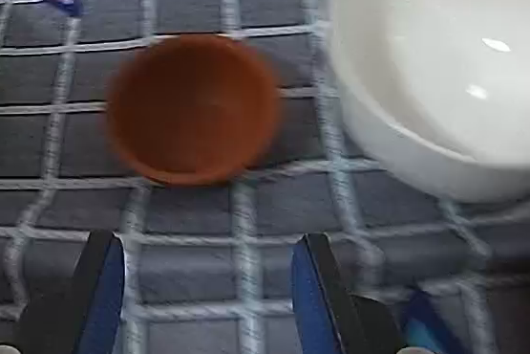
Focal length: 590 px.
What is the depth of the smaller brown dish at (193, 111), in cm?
24.2
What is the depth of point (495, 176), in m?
0.179
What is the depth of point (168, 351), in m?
0.201
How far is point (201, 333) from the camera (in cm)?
20.4
